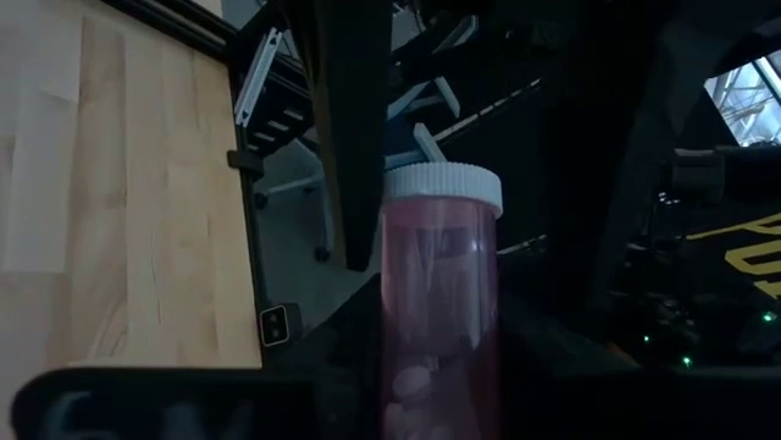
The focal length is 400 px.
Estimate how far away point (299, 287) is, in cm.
176.8
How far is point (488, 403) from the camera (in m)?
0.072
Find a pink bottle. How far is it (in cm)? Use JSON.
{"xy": [443, 194], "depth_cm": 7.8}
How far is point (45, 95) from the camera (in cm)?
39.8
